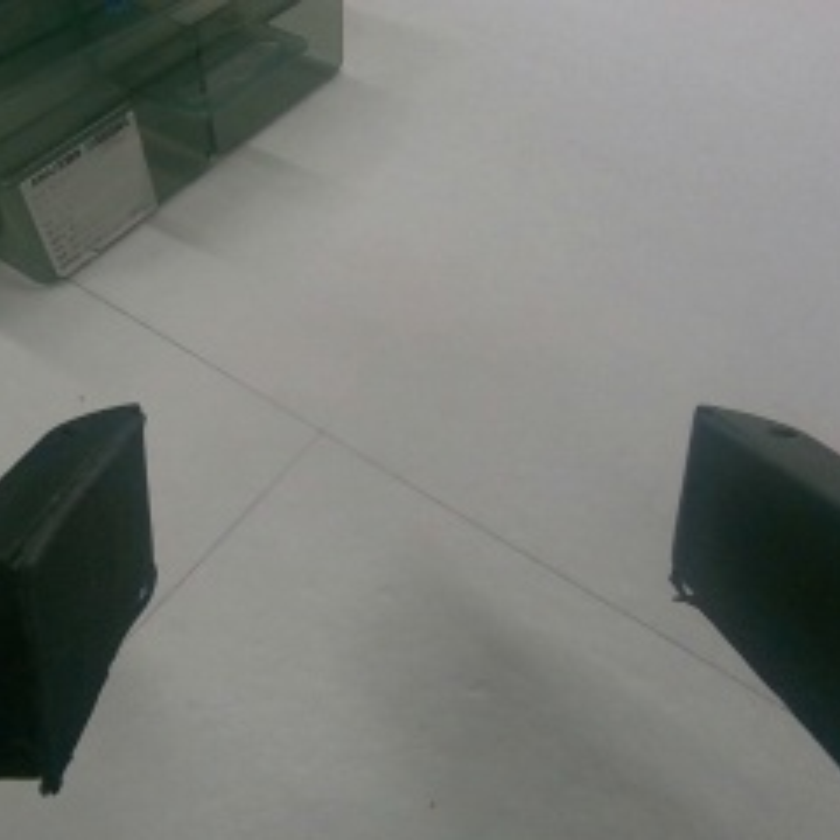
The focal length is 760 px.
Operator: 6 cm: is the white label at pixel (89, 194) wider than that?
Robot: no
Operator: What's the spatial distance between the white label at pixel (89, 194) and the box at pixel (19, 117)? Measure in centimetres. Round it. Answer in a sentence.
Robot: Going straight from the white label at pixel (89, 194) to the box at pixel (19, 117) covers 3 cm.
